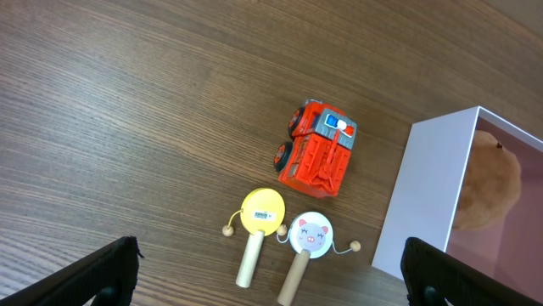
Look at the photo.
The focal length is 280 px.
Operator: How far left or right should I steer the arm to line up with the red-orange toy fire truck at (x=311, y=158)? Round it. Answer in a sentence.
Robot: The lateral move that lines the hand up with the red-orange toy fire truck at (x=311, y=158) is 4 cm to the right.
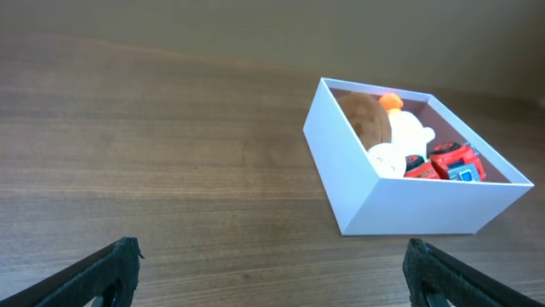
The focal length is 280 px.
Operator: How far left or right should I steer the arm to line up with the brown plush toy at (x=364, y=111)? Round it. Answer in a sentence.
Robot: The lateral move that lines the hand up with the brown plush toy at (x=364, y=111) is 11 cm to the right.
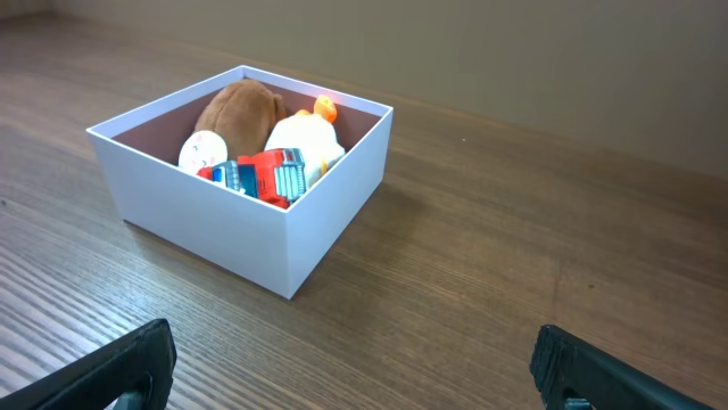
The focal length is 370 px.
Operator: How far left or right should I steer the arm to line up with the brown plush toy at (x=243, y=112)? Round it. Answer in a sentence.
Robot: The lateral move that lines the hand up with the brown plush toy at (x=243, y=112) is 11 cm to the left.
